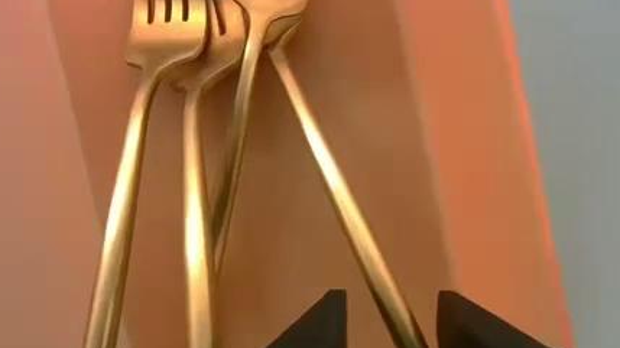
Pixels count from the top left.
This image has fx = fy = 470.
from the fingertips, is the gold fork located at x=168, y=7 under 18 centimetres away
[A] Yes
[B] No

A

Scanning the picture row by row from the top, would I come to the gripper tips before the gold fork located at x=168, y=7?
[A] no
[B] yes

A

